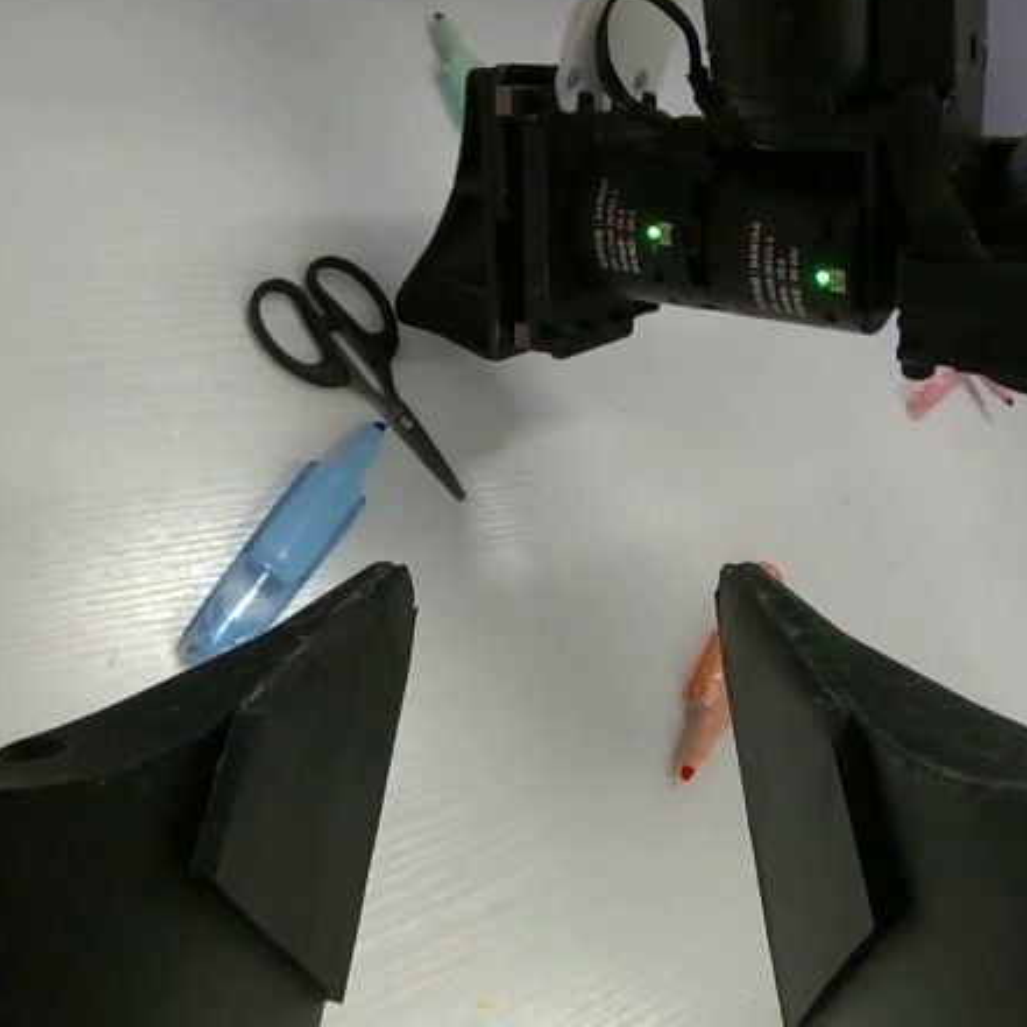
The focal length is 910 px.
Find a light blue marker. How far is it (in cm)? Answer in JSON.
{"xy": [289, 546], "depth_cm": 31.9}
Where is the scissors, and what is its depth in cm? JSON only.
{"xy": [376, 376], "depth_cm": 37.5}
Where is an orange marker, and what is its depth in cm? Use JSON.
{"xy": [702, 695], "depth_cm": 39.3}
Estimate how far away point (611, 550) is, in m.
0.405
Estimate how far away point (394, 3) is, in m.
0.464
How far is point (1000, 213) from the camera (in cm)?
23.0
